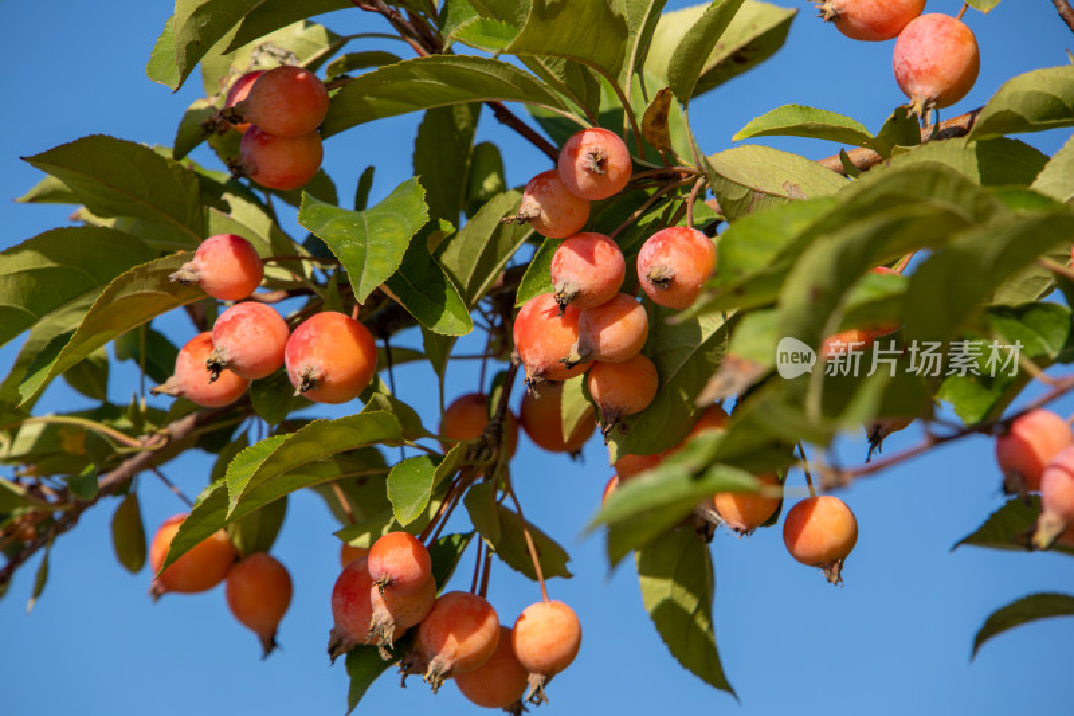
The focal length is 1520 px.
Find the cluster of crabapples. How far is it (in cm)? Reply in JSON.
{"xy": [449, 626], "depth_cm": 51.7}
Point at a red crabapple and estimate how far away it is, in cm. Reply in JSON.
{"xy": [545, 644], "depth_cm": 52.2}
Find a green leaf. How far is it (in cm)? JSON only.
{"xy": [431, 90], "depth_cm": 52.0}
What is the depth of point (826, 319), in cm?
36.7
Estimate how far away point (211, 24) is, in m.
0.529
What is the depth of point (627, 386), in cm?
49.1
